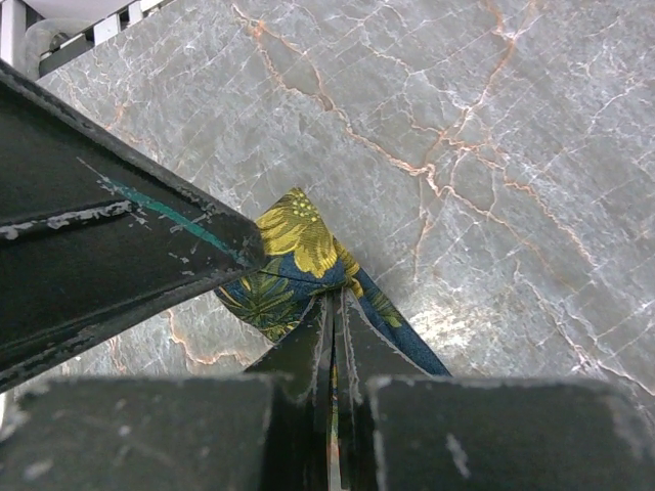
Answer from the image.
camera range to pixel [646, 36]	15.8 cm.
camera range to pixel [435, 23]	19.2 cm.
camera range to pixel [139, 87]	24.7 cm.
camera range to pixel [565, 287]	14.5 cm.
